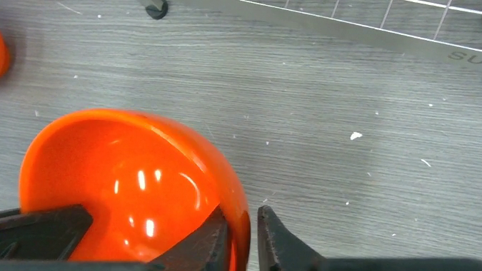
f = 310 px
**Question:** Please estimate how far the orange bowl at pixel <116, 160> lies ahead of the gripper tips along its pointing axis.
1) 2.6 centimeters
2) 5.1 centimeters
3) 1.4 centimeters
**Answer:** 1) 2.6 centimeters

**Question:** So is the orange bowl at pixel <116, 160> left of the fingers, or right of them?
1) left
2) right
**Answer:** 1) left

